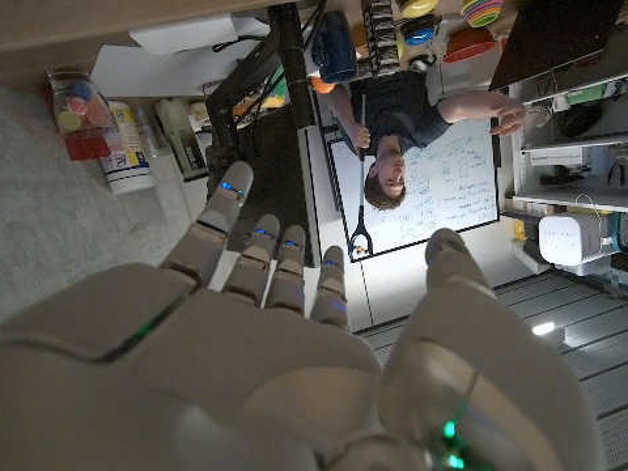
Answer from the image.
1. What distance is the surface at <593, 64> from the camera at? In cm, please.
The camera is 158.0 cm from the surface at <593, 64>.
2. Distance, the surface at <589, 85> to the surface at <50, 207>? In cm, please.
They're about 225.4 cm apart.
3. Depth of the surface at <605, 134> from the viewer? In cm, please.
Maybe 164.6 cm.
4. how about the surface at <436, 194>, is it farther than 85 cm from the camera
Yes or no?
Yes
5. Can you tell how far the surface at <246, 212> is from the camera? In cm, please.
89.3 cm, roughly.
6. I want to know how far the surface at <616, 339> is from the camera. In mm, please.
The camera is 1572 mm from the surface at <616, 339>.
